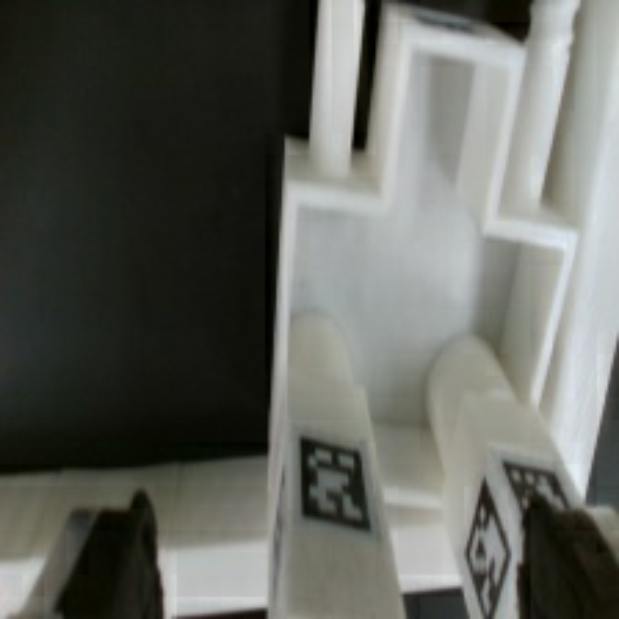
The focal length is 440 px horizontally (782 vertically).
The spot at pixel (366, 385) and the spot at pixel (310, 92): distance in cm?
7.7cm
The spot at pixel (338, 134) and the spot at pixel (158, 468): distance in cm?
11.7cm
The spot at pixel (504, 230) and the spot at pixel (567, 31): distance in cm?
4.1cm
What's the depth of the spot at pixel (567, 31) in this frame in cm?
14.4cm
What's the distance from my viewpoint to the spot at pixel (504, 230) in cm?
15.0cm
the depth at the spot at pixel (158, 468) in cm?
19.6cm
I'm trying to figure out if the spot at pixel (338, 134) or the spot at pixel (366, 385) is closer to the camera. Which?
The spot at pixel (338, 134)
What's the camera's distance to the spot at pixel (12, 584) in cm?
17.1cm
